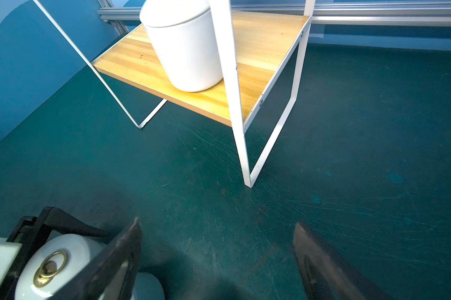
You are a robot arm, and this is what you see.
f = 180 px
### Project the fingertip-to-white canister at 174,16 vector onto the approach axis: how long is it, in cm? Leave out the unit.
11.1

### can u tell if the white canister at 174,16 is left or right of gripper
left

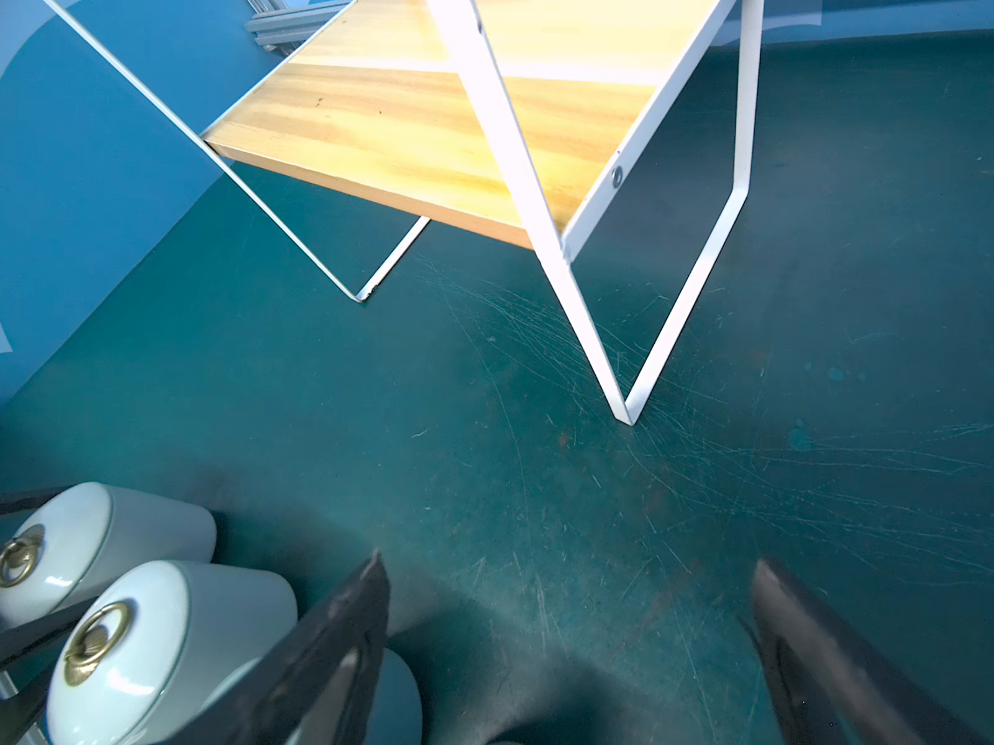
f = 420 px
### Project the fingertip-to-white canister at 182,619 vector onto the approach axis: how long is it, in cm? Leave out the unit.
6.5

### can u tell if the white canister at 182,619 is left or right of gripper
left

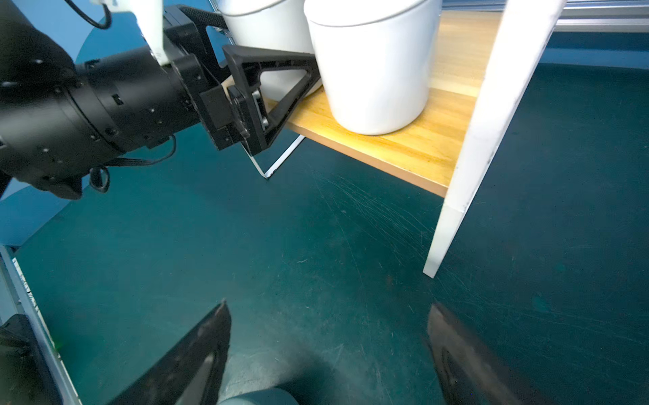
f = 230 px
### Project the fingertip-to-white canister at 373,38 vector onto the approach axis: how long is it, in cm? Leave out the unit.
7.6

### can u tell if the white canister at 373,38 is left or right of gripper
right

